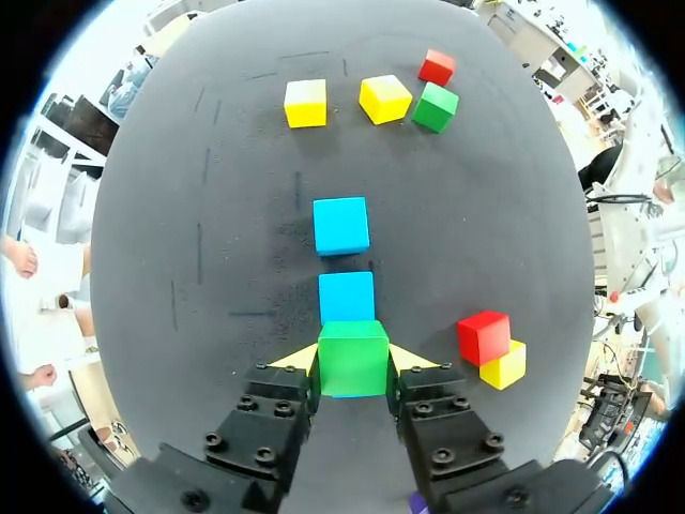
How wide does the blue cube at pixel 340,222 measure?
Answer:
3.0 cm, roughly.
For the red cube at pixel 484,332 and the green cube at pixel 353,347, whose distance to the camera is larger?
Answer:
The more distant is the red cube.
I want to know how far the yellow cube at pixel 305,95 is from the red cube at pixel 484,332.
Answer:
It's about 21.1 cm.
